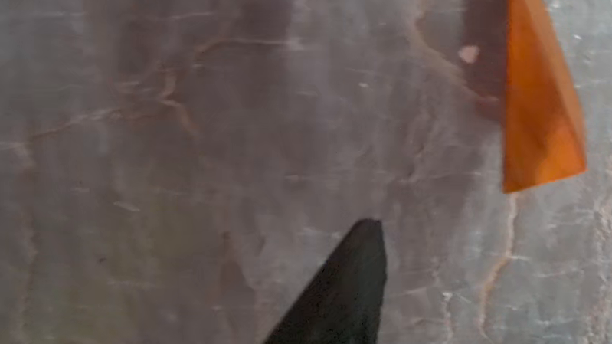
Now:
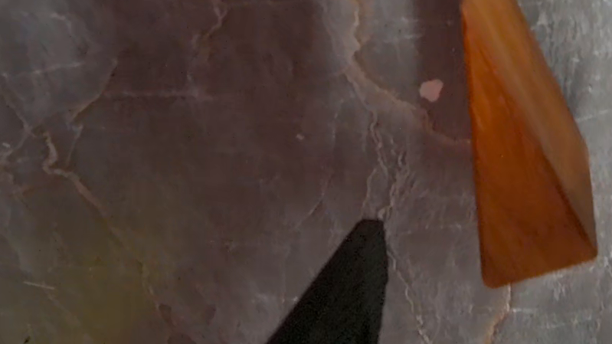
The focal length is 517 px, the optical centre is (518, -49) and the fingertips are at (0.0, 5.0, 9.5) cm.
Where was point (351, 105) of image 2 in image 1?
[408, 61]
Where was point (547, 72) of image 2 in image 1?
[557, 43]
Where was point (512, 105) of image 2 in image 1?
[540, 55]
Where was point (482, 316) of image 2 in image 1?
[487, 260]
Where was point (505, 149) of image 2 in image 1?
[535, 84]
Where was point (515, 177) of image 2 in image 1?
[540, 106]
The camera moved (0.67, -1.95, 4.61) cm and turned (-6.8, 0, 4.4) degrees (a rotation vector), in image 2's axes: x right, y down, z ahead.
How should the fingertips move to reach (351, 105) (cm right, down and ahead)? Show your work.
Match in image 1: (408, 61)
Lens distortion: small
With the camera's turn undone = (408, 61) rotated by (6.8, 0, -4.4) degrees = (416, 6)
Parallax in y = 6 − 105 = -99 px
Pixels from centre = 6 − (-49) = 55 px
Depth = (focal length × move down − pixels from centre × move ahead) / parallax = (517 × (-1.95) − 55 × 4.61) / (-99) = (-1008.15 − 253.55) / (-99) = -1261.7 / (-99) = 12.7 cm
Right of the camera ≈ -4.1 cm
Down from the camera ≈ 3.5 cm
From the fingertips = (right, down, depth) − fingertips = (-4.1, 3.5, 12.7) − (0.0, 5.0, 9.5) = (-4.1, -1.5, 3.2) cm
Between the fingers? no
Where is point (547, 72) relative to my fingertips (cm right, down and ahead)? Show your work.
Match in image 1: (557, 43)
Lens distortion: small
With the camera's turn undone = (557, 43) rotated by (6.8, 0, -4.4) degrees = (561, -22)
Parallax in y = -22 − 72 = -94 px
Pixels from centre = -22 − (-49) = 27 px
Depth = (focal length × move down − pixels from centre × move ahead) / parallax = (517 × (-1.95) − 27 × 4.61) / (-94) = (-1008.15 − 124.47) / (-94) = -1132.62 / (-94) = 12.0 cm
Right of the camera ≈ 0.7 cm
Down from the camera ≈ 2.6 cm
From the fingertips = (right, down, depth) − fingertips = (0.7, 2.6, 12.0) − (0.0, 5.0, 9.5) = (0.7, -2.4, 2.5) cm
Between the fingers? no
